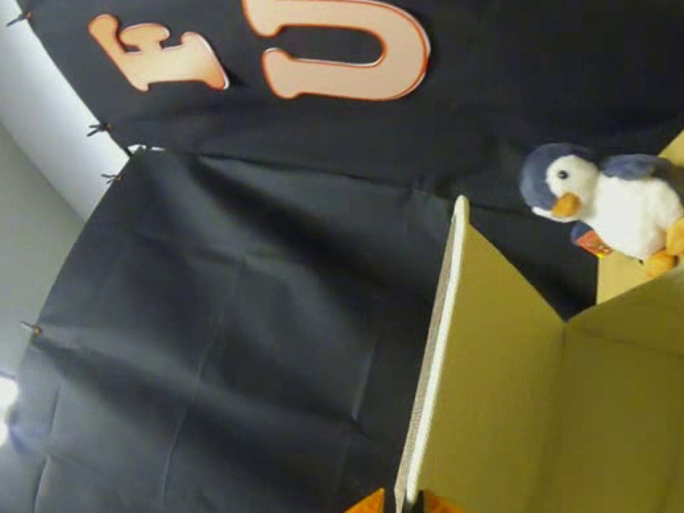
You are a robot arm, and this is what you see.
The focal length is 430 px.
### Let me know the depth of point [581, 264]. Reply in plain English.
Relative to the camera, point [581, 264] sits at a depth of 86.3 centimeters.

### How far does the camera sit from point [638, 114]? Reply in plain English.
The z-distance from the camera to point [638, 114] is 53.6 centimeters.

### How long would a straight line from point [479, 156] to point [323, 114] be? Reply in plain English.
The straight-line distance between point [479, 156] and point [323, 114] is 32.8 centimeters.

